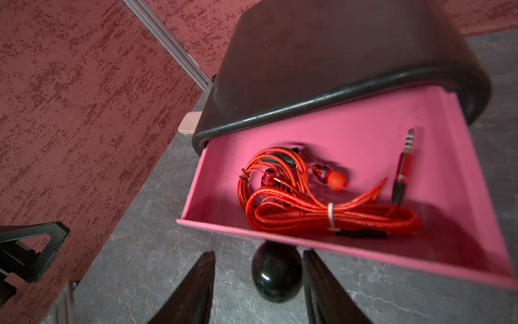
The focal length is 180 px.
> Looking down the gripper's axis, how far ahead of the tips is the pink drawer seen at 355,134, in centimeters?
4.6
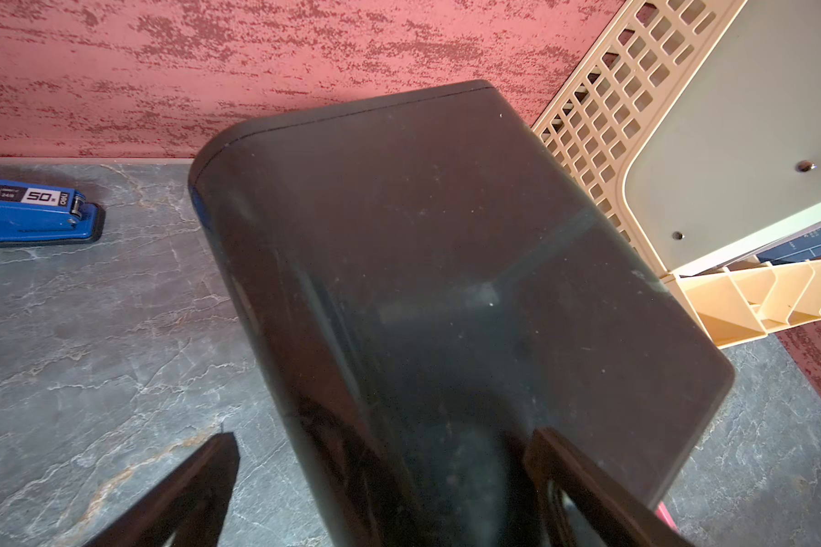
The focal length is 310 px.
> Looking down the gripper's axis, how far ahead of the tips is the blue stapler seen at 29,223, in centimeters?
17.1
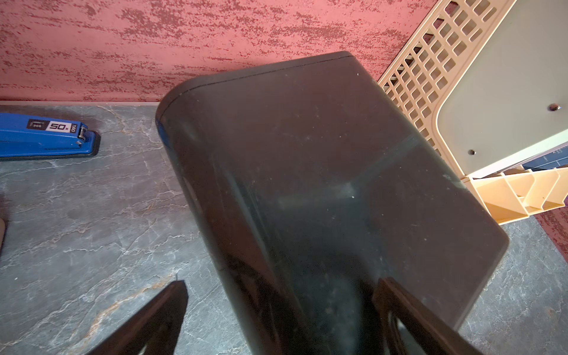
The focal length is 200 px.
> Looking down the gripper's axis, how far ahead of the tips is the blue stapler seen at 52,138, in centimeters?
16.7
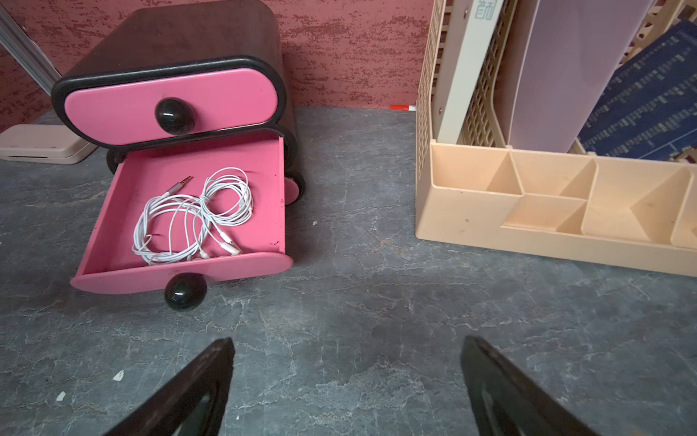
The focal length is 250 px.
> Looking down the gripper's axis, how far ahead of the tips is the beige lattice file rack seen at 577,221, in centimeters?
16.6
